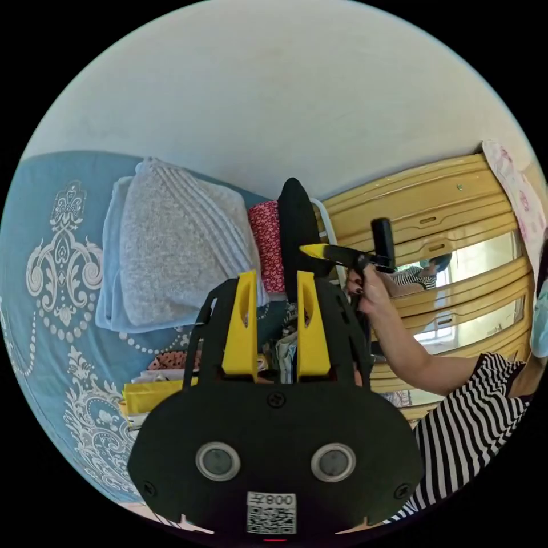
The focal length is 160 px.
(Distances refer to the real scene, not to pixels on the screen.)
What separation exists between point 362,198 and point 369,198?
0.038 metres

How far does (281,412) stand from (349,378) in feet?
0.106

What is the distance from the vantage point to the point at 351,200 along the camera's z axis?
2.282 ft

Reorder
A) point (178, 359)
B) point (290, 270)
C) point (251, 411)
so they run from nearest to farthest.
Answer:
point (251, 411), point (178, 359), point (290, 270)

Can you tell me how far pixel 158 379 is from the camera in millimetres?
199

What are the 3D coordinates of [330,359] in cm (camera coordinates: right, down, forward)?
(2.5, 3.7, 6.5)

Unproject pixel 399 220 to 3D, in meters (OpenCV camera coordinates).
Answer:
(0.548, -0.260, 0.558)

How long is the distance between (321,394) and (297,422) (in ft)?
0.044

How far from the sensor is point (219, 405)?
0.144 feet

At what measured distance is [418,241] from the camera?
0.514 metres

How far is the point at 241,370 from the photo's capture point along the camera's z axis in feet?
0.202

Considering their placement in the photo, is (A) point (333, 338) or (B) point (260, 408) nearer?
(B) point (260, 408)

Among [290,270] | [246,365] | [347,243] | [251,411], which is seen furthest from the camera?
[347,243]

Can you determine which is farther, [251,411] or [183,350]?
[183,350]

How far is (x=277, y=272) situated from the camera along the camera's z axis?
0.507 meters

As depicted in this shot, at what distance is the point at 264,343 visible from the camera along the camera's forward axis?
21.19 inches

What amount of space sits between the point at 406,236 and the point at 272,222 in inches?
22.95

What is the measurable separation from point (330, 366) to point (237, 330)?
0.157 feet

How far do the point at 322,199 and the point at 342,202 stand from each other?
133 mm

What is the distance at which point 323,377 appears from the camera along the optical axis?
0.061m

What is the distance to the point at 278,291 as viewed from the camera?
0.501m

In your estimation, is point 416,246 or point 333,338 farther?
point 416,246

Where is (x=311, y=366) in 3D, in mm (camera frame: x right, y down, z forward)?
(15, 38, 63)
